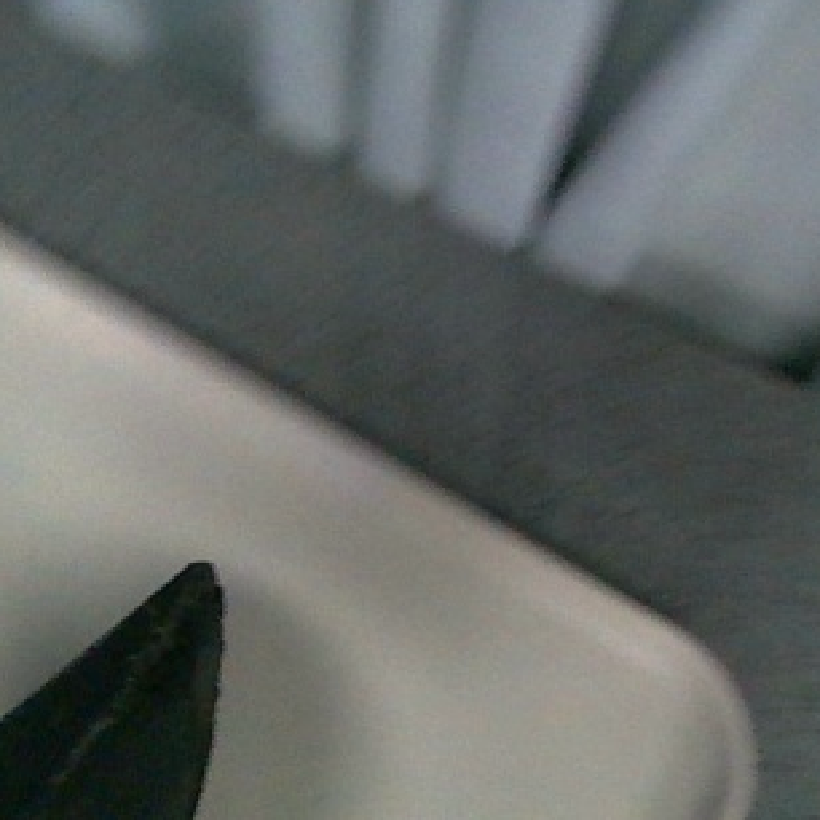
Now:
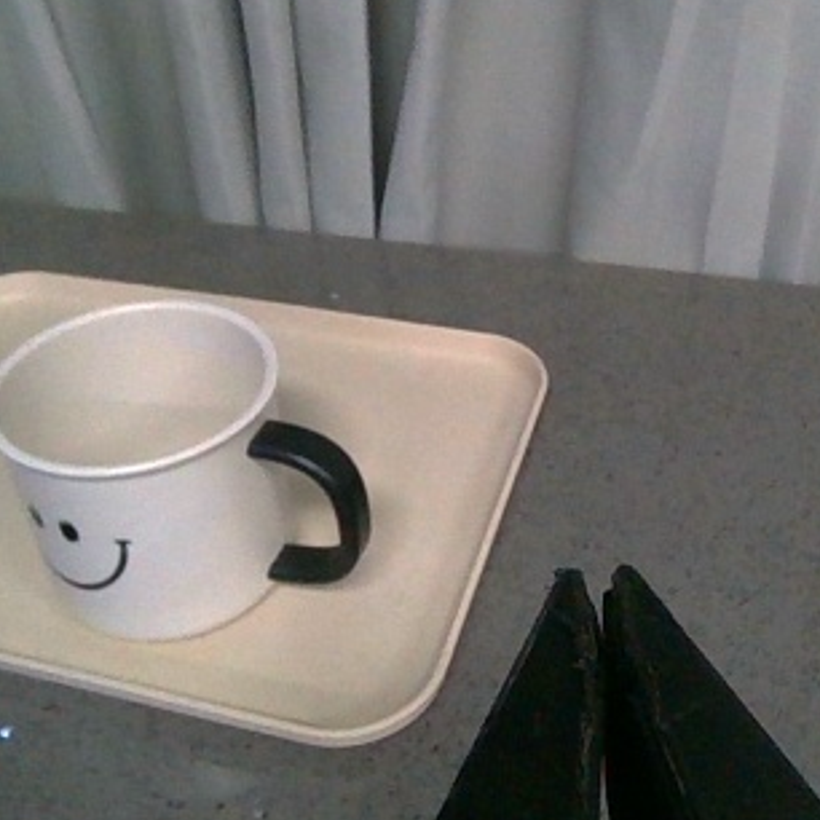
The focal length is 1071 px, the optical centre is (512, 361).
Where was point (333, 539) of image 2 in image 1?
out of view
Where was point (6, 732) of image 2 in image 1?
out of view
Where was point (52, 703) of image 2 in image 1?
out of view
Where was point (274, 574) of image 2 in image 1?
out of view
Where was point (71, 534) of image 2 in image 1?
out of view
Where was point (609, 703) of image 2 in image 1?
on the gripper
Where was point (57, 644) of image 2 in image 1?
out of view
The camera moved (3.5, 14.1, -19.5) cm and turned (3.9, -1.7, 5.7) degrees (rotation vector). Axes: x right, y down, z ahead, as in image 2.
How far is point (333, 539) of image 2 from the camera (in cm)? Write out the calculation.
In image 1: out of view, so can't triangulate
Depth by eye ≈ 41.2 cm
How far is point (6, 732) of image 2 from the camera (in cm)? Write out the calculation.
In image 1: out of view, so can't triangulate
Depth by eye ≈ 34.3 cm
